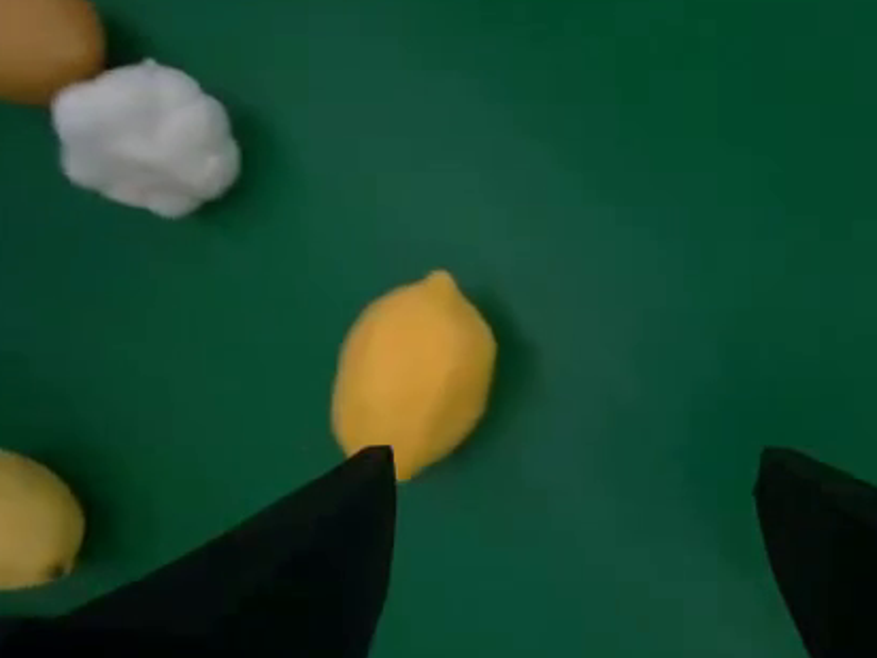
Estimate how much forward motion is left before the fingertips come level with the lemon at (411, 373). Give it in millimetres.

99

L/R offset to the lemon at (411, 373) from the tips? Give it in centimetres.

left: 4.3

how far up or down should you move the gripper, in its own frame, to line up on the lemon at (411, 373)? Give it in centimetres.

down: 2.4

